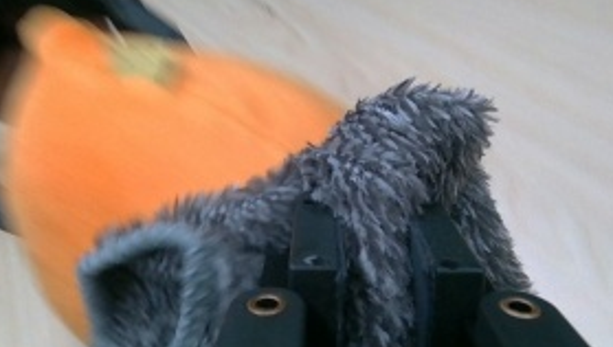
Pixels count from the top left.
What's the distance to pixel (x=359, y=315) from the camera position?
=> around 7.9 cm
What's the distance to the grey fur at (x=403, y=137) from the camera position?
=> around 9.4 cm
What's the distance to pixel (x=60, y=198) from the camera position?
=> around 11.9 cm
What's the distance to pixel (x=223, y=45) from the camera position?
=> around 39.2 cm
